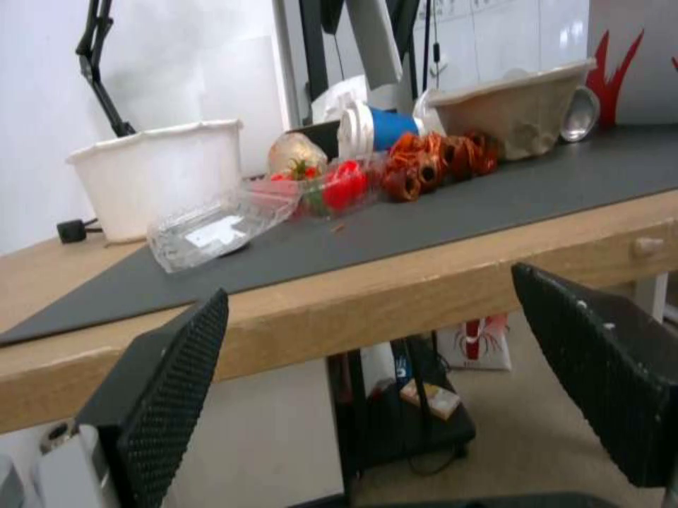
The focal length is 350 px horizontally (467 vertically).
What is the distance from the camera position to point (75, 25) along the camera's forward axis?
71.9 centimetres

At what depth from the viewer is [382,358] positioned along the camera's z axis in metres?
1.191

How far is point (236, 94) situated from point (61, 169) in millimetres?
432

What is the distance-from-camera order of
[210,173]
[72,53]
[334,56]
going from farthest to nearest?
[334,56], [72,53], [210,173]

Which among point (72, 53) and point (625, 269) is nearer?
point (625, 269)

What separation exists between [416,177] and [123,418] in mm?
289

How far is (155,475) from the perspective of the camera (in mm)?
75

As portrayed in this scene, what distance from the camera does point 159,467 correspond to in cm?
7.7

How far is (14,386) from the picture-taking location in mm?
165

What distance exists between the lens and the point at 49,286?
1.050 feet

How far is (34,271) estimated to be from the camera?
408 mm

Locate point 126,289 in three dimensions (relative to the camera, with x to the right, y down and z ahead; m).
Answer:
(-0.156, 0.014, 0.248)

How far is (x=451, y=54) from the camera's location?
8.266 ft

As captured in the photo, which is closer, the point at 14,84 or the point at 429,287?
the point at 429,287

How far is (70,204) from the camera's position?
2.594ft

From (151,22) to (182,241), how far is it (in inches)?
22.91

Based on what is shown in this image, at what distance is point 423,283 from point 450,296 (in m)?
0.015

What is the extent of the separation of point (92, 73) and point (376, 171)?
0.653m

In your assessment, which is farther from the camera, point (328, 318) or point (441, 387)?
point (441, 387)

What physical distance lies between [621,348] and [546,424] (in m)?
1.320

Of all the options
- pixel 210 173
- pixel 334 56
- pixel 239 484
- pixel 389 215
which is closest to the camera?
pixel 389 215

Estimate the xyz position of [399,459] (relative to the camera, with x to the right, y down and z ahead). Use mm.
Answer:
(182, 459, 1074)

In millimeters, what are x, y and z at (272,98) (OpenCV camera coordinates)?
(-147, -268, 741)
